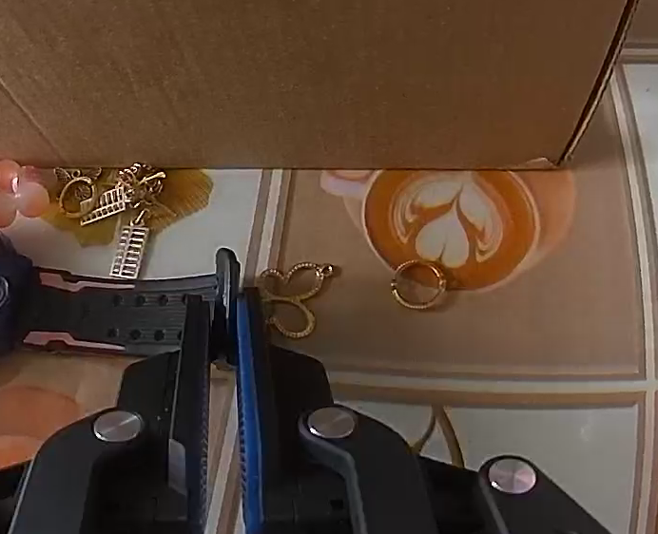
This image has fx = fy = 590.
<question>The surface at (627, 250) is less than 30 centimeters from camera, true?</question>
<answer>Yes.</answer>
